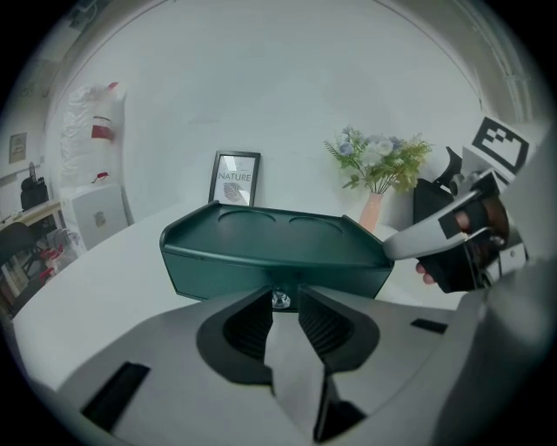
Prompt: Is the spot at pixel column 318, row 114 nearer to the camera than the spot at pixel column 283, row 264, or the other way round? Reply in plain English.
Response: The spot at pixel column 283, row 264 is closer.

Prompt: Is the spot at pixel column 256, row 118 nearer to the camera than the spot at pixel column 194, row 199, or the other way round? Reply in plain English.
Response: The spot at pixel column 256, row 118 is closer.

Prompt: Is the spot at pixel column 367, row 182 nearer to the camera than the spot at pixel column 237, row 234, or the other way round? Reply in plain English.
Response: The spot at pixel column 237, row 234 is closer.

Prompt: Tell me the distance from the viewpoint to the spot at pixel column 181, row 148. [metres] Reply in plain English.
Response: It's about 0.378 metres away.

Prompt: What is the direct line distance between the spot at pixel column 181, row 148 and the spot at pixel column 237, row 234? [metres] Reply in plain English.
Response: Best guess: 0.489 metres.

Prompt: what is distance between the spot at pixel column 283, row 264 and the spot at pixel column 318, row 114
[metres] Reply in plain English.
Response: I get 0.488 metres.

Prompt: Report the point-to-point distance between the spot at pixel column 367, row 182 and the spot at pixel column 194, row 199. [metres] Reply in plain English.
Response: About 0.601 metres.

